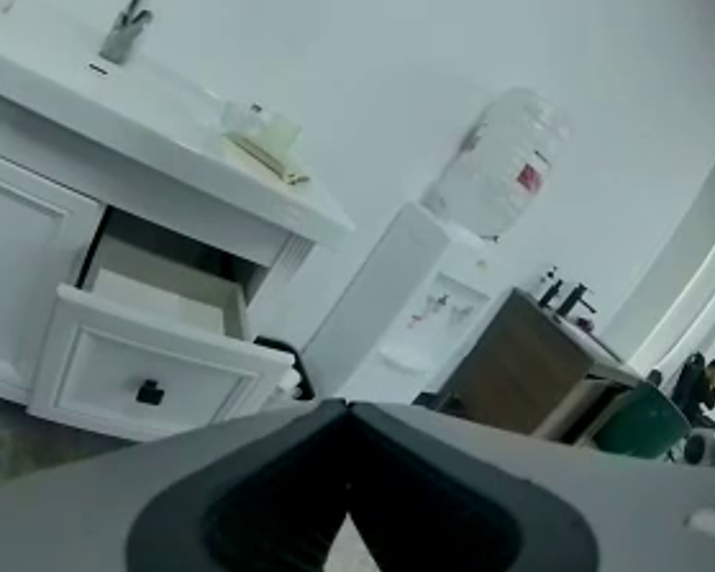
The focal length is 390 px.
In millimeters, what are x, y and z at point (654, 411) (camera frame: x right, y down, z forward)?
(2124, 975, 2423)

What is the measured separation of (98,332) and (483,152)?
1059 millimetres

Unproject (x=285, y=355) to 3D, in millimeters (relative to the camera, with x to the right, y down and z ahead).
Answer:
(-93, 91, 502)

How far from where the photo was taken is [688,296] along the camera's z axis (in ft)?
9.094

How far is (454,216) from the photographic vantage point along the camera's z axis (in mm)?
1135

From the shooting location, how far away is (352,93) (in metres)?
0.973

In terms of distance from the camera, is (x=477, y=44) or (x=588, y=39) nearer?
(x=477, y=44)

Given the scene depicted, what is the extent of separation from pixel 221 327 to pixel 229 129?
1.439 feet

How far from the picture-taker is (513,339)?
177.5 cm

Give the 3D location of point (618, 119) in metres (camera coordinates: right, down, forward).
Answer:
(1.123, -0.666, 1.366)

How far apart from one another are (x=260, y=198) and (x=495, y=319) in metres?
1.604

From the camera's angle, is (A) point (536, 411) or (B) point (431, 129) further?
(A) point (536, 411)

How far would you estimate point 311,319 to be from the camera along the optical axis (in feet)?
4.517

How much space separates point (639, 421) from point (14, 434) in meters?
3.382

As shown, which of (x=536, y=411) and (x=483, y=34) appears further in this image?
(x=536, y=411)

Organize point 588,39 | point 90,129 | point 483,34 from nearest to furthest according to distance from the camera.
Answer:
point 90,129 < point 483,34 < point 588,39

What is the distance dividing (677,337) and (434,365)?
339.7 centimetres

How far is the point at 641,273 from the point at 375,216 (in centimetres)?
196.1

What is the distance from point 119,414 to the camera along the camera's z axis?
1.483 feet

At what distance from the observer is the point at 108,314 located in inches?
14.32

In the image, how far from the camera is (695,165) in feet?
5.830

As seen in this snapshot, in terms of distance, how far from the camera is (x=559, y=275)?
178.0 cm

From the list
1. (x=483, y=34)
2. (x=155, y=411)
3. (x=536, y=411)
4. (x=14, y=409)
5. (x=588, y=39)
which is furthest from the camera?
(x=536, y=411)
